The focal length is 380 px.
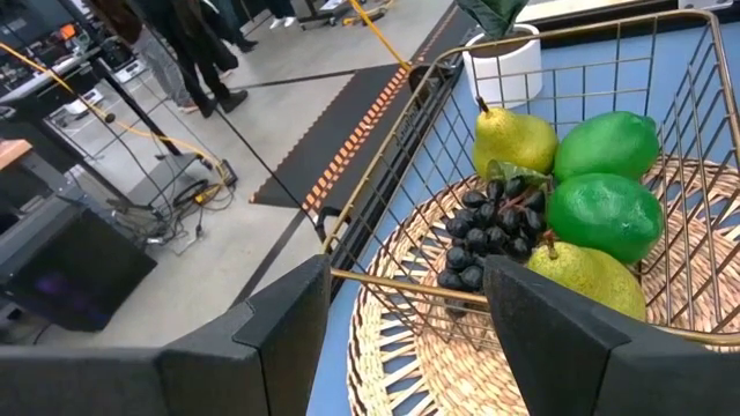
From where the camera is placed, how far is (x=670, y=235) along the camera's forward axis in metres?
0.30

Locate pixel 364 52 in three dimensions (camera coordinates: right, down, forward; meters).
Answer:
(-0.070, -1.328, 3.113)

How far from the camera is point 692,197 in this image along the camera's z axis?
314mm

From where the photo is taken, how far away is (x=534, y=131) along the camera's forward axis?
345 millimetres

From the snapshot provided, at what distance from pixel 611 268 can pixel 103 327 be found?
7.902 ft

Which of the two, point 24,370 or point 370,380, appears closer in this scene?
point 24,370

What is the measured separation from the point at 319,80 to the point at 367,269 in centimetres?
297.3

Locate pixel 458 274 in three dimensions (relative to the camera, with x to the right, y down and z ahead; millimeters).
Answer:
(68, 50, 300)

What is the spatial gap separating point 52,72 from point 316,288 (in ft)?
9.06

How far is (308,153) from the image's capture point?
91.14 inches

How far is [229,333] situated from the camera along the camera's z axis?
0.06 m

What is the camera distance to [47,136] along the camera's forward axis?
86.51 inches

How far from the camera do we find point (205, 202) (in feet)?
8.03

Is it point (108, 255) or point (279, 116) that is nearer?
point (108, 255)

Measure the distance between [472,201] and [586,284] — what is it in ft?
0.47

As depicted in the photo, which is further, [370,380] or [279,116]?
[279,116]

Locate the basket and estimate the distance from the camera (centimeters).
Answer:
[430, 288], 19.7 centimeters

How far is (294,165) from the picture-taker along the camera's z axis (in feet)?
7.48
